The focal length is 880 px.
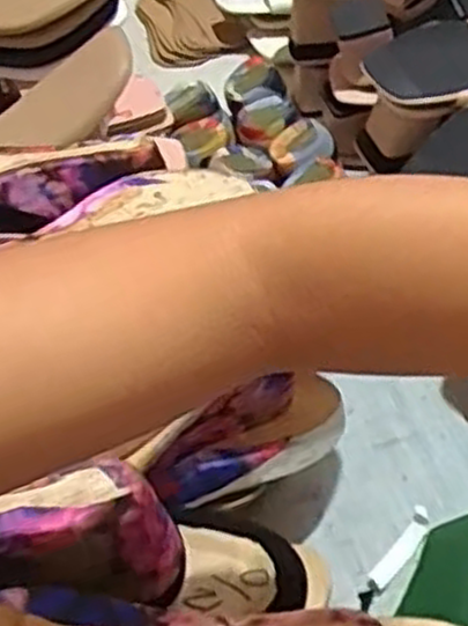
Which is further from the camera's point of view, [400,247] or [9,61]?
[9,61]

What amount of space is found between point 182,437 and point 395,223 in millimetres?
279

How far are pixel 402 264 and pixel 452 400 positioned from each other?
0.436m

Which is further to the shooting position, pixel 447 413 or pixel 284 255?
pixel 447 413

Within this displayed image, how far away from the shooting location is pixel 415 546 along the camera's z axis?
629 millimetres

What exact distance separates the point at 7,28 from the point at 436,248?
0.498 metres

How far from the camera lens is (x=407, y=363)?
311 millimetres

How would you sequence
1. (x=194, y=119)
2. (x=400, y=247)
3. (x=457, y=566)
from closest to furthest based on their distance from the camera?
(x=400, y=247)
(x=457, y=566)
(x=194, y=119)

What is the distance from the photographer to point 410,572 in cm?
61.2

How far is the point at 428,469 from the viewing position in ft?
2.204

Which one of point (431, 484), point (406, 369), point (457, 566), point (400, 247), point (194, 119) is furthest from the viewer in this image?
point (194, 119)

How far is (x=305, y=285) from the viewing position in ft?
0.943

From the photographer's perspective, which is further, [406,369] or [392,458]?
[392,458]

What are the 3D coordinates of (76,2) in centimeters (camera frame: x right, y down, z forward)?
(-12.1, -23.8, 65.4)

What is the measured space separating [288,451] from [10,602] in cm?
22.4

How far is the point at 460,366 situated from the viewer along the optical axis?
0.309 meters

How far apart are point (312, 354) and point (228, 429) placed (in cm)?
25.8

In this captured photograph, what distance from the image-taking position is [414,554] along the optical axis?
0.624 meters

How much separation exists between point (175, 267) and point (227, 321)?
24mm

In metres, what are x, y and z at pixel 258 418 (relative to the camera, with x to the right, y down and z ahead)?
(0.015, 0.064, 0.558)

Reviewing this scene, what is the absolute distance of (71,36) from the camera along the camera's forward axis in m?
0.677

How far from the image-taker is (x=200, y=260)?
281 mm

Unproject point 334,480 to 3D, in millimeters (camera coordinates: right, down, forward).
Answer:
(73, 121, 671)
